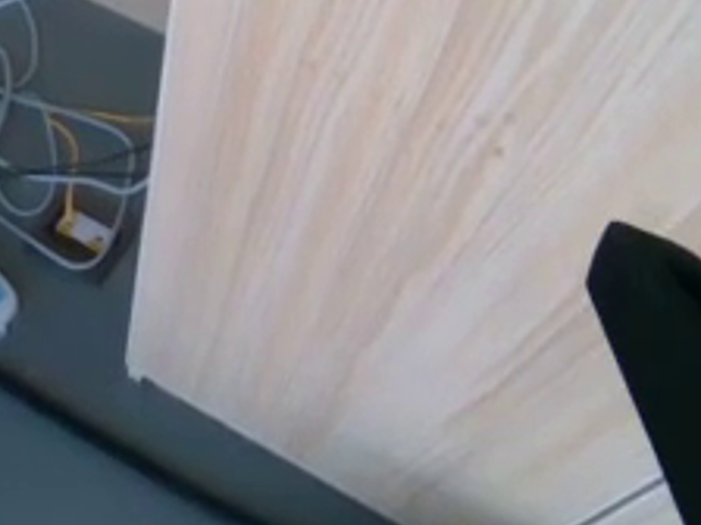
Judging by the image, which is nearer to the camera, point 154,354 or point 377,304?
point 377,304

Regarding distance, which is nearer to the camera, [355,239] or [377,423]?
[355,239]

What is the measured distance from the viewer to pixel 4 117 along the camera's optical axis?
118.2 centimetres

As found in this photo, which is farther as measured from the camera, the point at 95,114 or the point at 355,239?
the point at 95,114

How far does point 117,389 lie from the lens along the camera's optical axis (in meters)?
1.07

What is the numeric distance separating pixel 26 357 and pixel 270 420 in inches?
11.02

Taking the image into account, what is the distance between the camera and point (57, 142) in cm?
118.3

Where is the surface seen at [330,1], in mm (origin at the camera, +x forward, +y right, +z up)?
(570, -12, 139)

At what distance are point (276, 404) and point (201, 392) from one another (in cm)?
9.0

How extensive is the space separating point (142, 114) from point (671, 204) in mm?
770

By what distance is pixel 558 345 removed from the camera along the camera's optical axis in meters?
0.72

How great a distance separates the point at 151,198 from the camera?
0.78 meters

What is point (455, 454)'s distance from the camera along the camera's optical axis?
894mm

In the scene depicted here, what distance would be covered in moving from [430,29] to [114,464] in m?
0.64

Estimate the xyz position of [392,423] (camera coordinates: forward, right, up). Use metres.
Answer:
(0.893, 0.033, -0.135)

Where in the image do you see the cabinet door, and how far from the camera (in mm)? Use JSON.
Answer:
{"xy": [474, 182], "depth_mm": 636}

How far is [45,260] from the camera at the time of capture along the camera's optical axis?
112.2 centimetres

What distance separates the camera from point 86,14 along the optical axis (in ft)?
4.20
